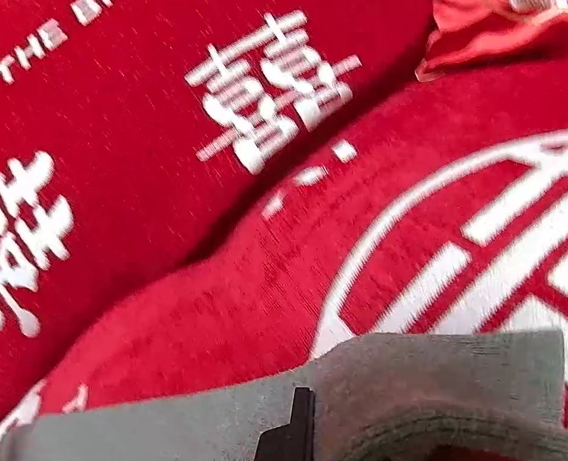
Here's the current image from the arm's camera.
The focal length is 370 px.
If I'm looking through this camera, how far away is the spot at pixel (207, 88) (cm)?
Around 36.3 centimeters.
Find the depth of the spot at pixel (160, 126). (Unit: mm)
Maybe 357 millimeters.
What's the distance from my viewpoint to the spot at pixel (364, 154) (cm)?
Somewhere near 30.9 centimeters.
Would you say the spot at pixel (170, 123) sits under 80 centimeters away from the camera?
yes
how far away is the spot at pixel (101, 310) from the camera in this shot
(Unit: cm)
It's roughly 37.3 centimeters from the lens.
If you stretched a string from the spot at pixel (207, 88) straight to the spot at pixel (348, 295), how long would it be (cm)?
That's roughly 27.3 centimeters.
